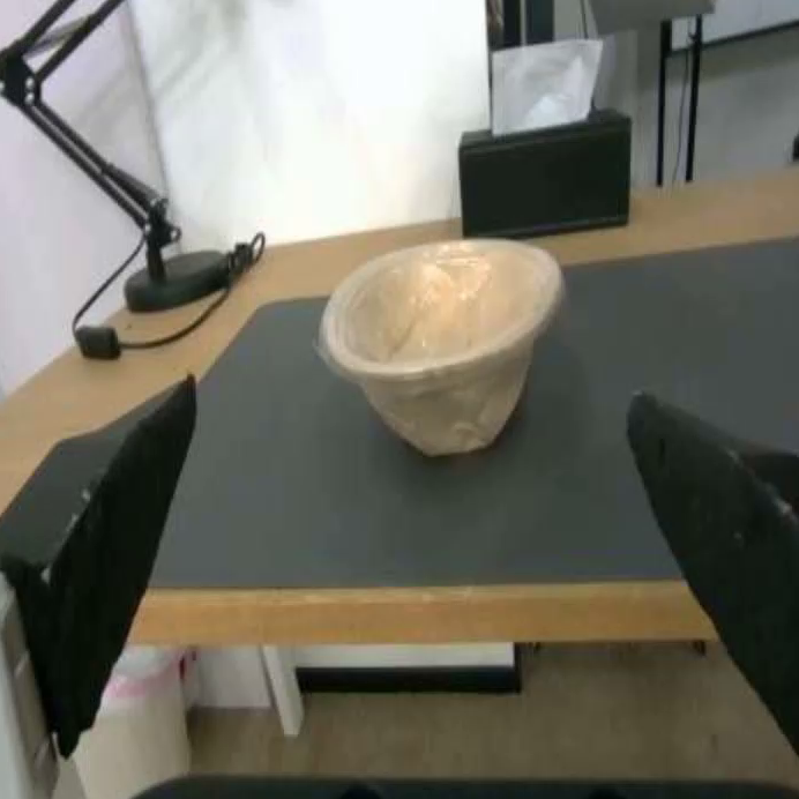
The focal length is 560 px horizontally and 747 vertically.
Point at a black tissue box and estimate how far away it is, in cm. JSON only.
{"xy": [542, 181], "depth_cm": 67.1}
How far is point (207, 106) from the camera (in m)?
0.863
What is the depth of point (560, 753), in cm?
108.1
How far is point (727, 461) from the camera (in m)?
0.094
